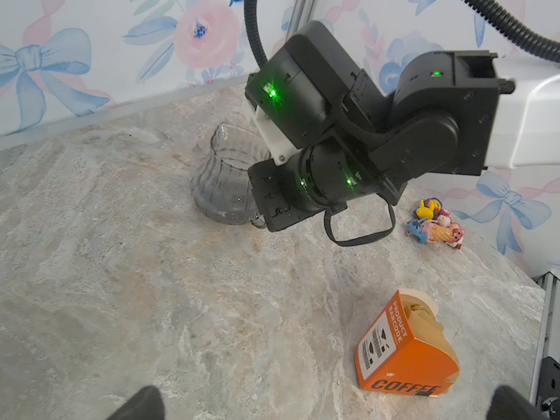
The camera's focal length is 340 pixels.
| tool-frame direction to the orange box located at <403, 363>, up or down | down |
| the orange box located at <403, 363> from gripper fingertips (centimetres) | 29.6 |
